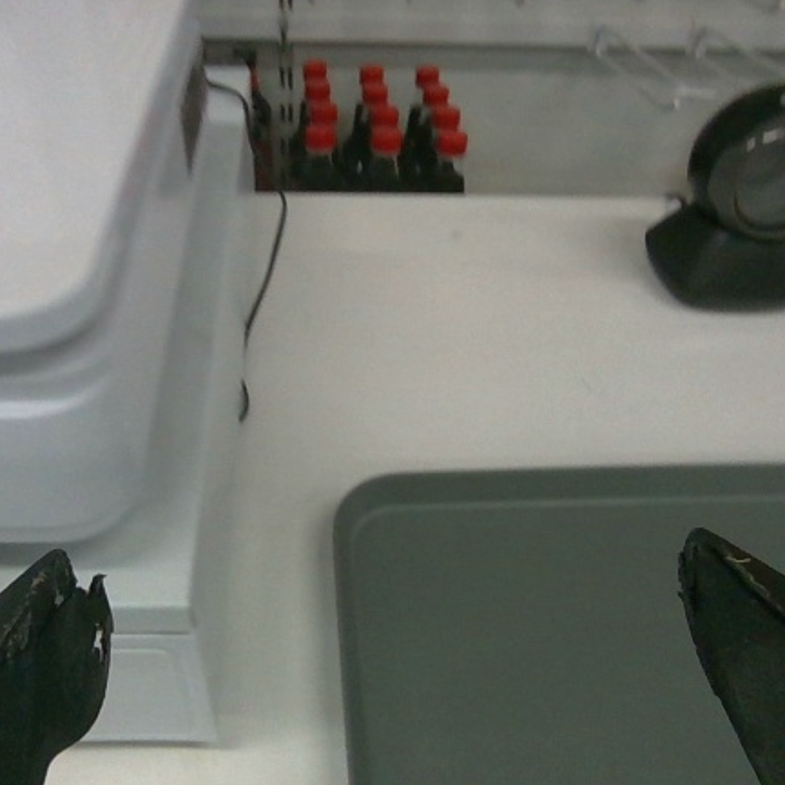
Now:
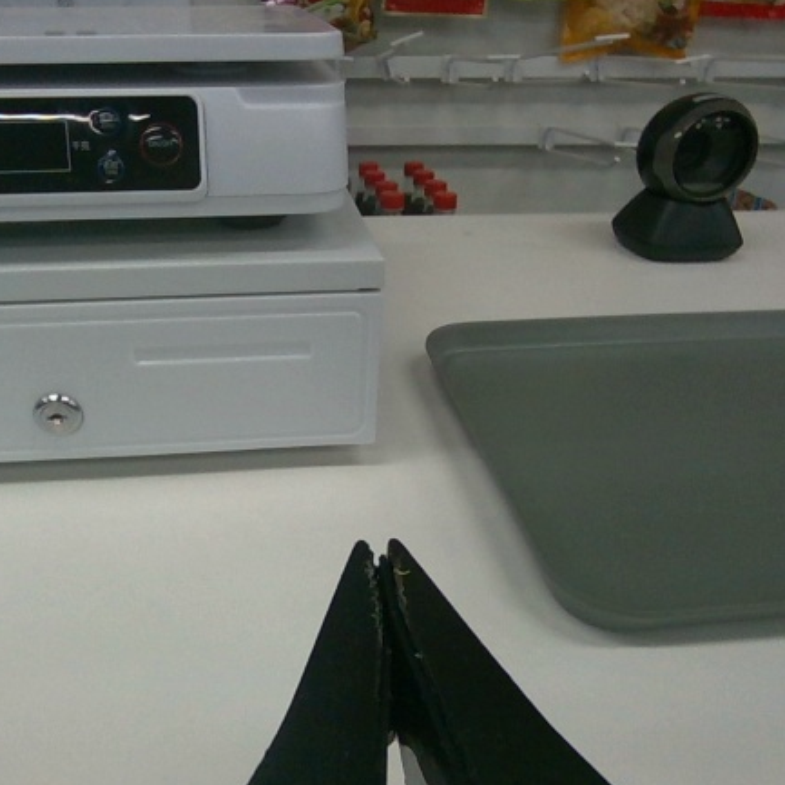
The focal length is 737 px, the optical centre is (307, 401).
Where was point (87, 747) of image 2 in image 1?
out of view
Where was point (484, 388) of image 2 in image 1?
[403, 598]
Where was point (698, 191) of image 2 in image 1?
[764, 221]
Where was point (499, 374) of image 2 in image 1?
[430, 565]
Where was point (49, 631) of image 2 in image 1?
out of view
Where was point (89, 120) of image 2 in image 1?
out of view
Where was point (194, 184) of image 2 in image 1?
out of view
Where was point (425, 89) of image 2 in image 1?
out of view
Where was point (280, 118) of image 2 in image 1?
out of view
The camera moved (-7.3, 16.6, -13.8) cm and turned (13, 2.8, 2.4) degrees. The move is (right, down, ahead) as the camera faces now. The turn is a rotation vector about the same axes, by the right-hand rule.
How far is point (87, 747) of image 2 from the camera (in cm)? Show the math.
Same point in image 1: out of view, so can't triangulate
Depth by eye ≈ 23.8 cm
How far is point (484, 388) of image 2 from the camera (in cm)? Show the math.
Same point in image 1: (403, 598)
Lens distortion: small
Without the rotation = (403, 598) rotated by (-13, -2.8, -2.4) degrees = (386, 786)
Parallax in y = 786 − 388 = 398 px
Pixels from centre = 786 − 401 = 385 px
Depth = (focal length × move down − pixels from centre × move ahead) / parallax = (737 × 16.6 − 385 × (-13.8)) / 398 = (12234.2 − (-5313)) / 398 = 17547.2 / 398 = 44.1 cm
